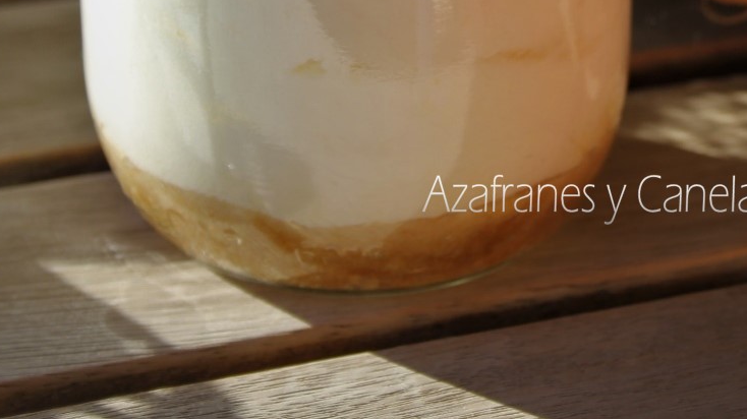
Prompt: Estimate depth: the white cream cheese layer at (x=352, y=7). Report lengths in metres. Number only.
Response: 0.286

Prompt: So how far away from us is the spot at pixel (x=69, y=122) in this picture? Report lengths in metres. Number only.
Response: 0.352

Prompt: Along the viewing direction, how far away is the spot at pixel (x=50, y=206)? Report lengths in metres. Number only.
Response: 0.333

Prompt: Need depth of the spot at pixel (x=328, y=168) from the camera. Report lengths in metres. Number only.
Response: 0.296

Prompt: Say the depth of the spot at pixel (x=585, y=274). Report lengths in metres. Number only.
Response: 0.323

